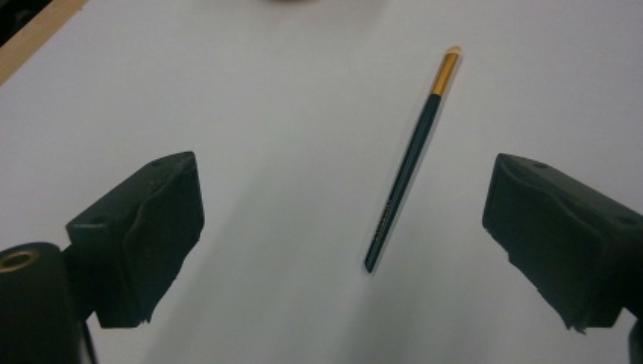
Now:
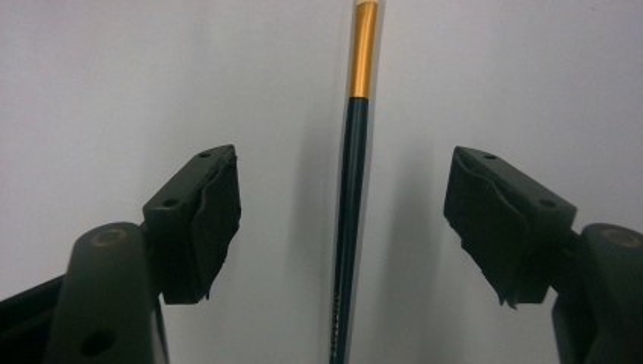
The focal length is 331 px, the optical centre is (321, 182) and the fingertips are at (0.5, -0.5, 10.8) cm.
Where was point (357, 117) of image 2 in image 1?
[428, 115]
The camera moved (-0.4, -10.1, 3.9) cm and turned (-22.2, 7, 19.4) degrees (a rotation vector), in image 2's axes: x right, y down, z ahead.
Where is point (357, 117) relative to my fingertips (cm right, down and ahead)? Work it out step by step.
Match in image 1: (428, 115)
Lens distortion: small
Without the rotation = (428, 115) rotated by (22.2, -7, -19.4) degrees = (345, -64)
Shift in y = -64 - 117 = -181 px
Pixels from centre = -64 - 182 = -246 px
Depth = (focal length · move down - pixels from centre · move ahead) / shift = (331 · (-10.1) - (-246) · 3.9) / (-181) = (-3343.1 - (-959.4)) / (-181) = -2383.7 / (-181) = 13.2 cm
Right of the camera = (x - centre x) · depth / focal length = (357 - 321) · 13.2 / 331 = 1.4 cm
Down from the camera = (y - centre y) · depth / focal length = (117 - 182) · 13.2 / 331 = -2.6 cm
From the fingertips = (right, down, depth) - fingertips = (1.4, -2.6, 13.2) - (0.5, -0.5, 10.8) = (0.9, -2.1, 2.4) cm
Between the fingers? no
